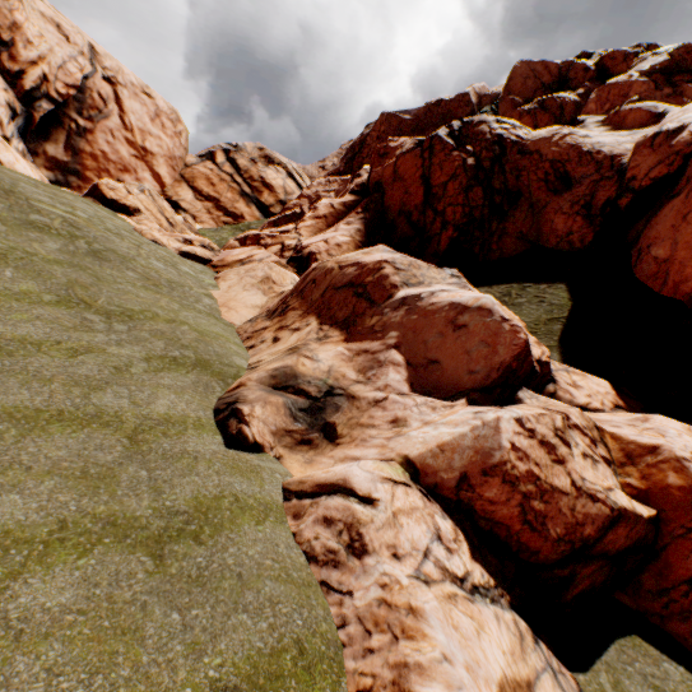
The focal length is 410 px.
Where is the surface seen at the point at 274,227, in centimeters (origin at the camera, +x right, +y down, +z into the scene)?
(-692, -1130, 3899)

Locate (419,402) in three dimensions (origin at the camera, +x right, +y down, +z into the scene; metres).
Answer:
(2.09, 1.62, 11.77)

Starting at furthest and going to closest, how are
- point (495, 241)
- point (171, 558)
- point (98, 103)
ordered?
point (98, 103)
point (495, 241)
point (171, 558)

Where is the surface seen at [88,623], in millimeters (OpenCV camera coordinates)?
(-3656, 3941, 5508)

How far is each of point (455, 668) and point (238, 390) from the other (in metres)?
8.46

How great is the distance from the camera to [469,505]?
30.9 ft

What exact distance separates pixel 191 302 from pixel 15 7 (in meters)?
32.9

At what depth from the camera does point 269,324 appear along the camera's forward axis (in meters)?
17.9

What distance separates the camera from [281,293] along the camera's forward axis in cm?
2225

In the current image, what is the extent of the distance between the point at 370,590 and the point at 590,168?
31856 millimetres

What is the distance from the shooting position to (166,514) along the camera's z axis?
7453 millimetres

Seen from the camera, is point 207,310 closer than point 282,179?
Yes

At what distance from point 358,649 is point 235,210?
170 feet

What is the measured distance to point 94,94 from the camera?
1582 inches

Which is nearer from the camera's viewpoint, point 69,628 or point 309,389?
point 69,628

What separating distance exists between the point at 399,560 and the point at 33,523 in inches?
254

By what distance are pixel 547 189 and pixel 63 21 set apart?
46.7 metres

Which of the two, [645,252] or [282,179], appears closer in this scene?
[645,252]

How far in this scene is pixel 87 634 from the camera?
540 centimetres

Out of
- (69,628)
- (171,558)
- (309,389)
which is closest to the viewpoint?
(69,628)

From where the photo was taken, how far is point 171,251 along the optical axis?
87.0 ft

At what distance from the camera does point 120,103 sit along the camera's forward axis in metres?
42.6

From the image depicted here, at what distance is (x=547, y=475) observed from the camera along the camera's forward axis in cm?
981
